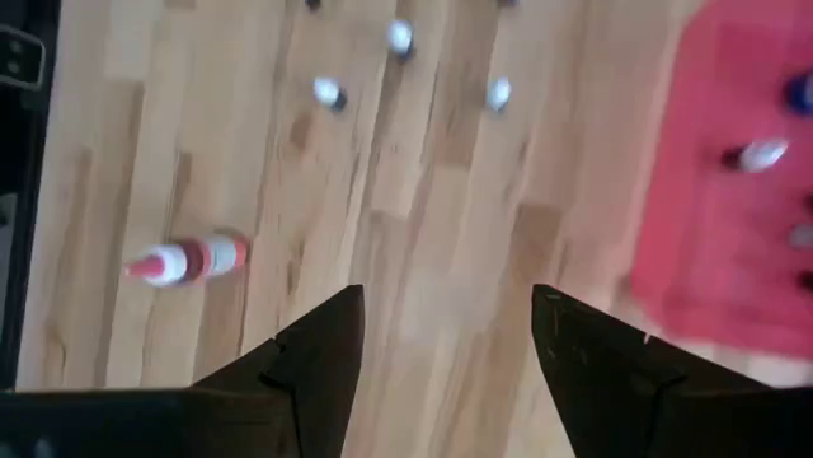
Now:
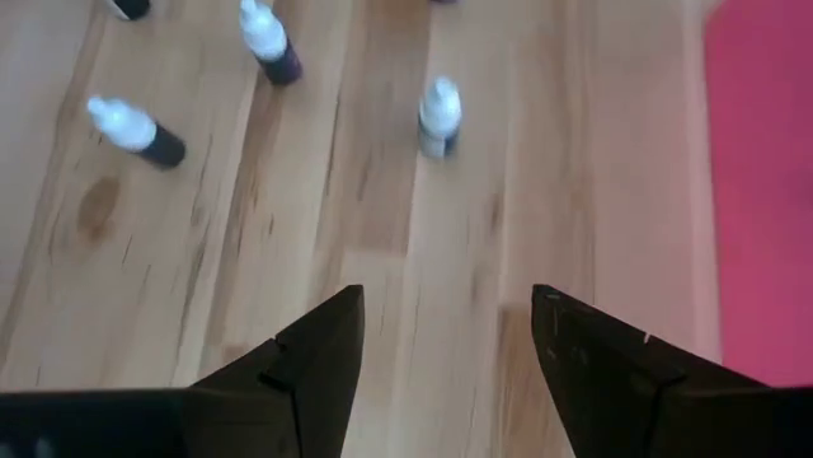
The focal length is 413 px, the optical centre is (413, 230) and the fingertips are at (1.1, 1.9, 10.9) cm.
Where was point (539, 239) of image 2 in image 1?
[547, 168]
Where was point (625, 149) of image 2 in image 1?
[609, 115]
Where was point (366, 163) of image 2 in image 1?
[451, 114]
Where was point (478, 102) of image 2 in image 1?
[522, 78]
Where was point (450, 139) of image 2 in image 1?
[502, 105]
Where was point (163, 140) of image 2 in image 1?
[339, 97]
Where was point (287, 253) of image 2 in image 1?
[404, 165]
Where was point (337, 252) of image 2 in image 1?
[432, 165]
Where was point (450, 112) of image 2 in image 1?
[503, 97]
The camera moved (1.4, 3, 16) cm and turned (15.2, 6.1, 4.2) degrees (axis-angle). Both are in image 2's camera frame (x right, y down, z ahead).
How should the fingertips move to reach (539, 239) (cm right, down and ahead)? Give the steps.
In image 1: (547, 168)
Lens distortion: small
Corrected for the turn = (547, 168) rotated by (-15.2, -6.1, -4.2) degrees = (498, 271)
Disparity in x = 498 − 539 = -41 px
Pixels from centre = 498 − 413 = 85 px
Depth = (focal length × move right − pixels from centre × move ahead) / disparity = (413 × 1.4 − 85 × 16) / (-41) = (578.2 − 1360) / (-41) = -781.8 / (-41) = 19.1 cm
Right of the camera = (x − centre x) × depth / focal length = (539 − 413) × 19.1 / 413 = 5.8 cm
Down from the camera = (y − centre y) × depth / focal length = (239 − 230) × 19.1 / 413 = 0.4 cm
Offset = (right, down, depth) − fingertips = (5.8, 0.4, 19.1) − (1.1, 1.9, 10.9) = (4.7, -1.5, 8.2) cm
Between the fingers? no
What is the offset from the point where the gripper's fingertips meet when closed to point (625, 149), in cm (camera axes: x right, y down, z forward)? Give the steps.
In image 1: (609, 115)
Lens distortion: small
Corrected for the turn = (609, 115) rotated by (-15.2, -6.1, -4.2) degrees = (547, 218)
Disparity in x = 547 − 625 = -78 px
Pixels from centre = 547 − 413 = 134 px
Depth = (focal length × move right − pixels from centre × move ahead) / disparity = (413 × 1.4 − 134 × 16) / (-78) = (578.2 − 2144) / (-78) = -1565.8 / (-78) = 20.1 cm
Right of the camera = (x − centre x) × depth / focal length = (625 − 413) × 20.1 / 413 = 10.3 cm
Down from the camera = (y − centre y) × depth / focal length = (149 − 230) × 20.1 / 413 = -3.9 cm
Offset = (right, down, depth) − fingertips = (10.3, -3.9, 20.1) − (1.1, 1.9, 10.9) = (9.2, -5.8, 9.2) cm
Between the fingers? no
